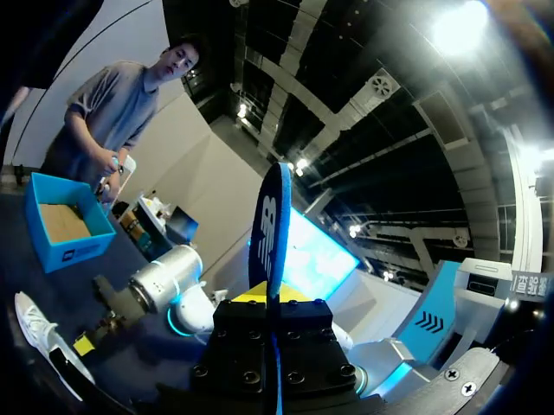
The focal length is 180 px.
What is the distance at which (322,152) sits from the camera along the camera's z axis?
5.090m

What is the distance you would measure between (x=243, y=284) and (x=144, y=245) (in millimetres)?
1228

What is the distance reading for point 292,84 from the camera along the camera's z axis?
374.7 cm

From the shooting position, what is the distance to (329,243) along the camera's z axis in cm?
174.3

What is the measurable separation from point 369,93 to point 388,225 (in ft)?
13.505

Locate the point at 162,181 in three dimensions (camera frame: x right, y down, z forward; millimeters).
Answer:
(-1607, -421, 2217)

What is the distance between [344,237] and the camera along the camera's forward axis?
6.788 metres

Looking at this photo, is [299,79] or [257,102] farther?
[257,102]

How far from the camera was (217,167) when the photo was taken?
92.36 inches

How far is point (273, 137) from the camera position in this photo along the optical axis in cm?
613.4

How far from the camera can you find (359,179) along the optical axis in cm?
482.7

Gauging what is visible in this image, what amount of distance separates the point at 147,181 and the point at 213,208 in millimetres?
1073

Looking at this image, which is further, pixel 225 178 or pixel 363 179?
pixel 363 179

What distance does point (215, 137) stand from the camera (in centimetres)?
242.5

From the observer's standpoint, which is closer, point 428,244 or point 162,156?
point 162,156

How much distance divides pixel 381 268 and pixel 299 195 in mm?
4564

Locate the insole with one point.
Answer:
(275, 228)

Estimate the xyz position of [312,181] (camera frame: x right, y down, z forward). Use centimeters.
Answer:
(134.3, -110.1, 664.4)
